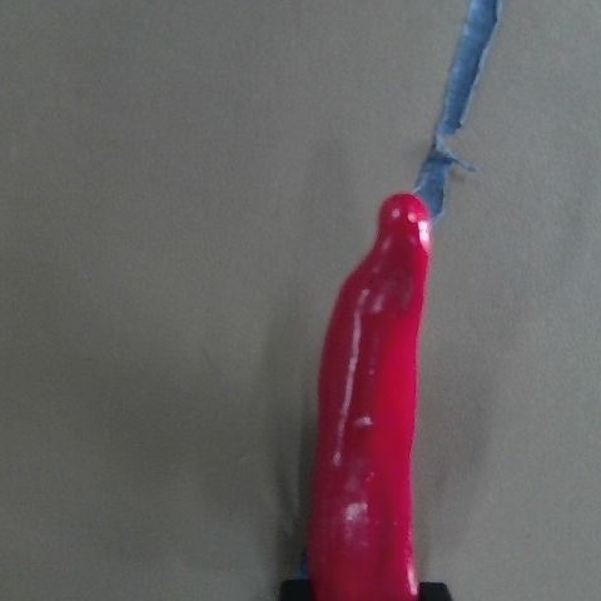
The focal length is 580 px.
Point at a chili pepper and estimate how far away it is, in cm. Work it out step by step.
Position in the image: (373, 413)
Edge pixels: (318, 395), (417, 399)
Size in pixels = √((417 − 318)² + (399 − 395)²) = 99 px
Actual size ≈ 2.5 cm
Depth = focal length × actual size / size in pixels = 580 × 2.5 / 99 = 14.6 cm
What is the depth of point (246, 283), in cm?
15.7
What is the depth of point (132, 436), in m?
0.157
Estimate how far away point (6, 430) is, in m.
0.155
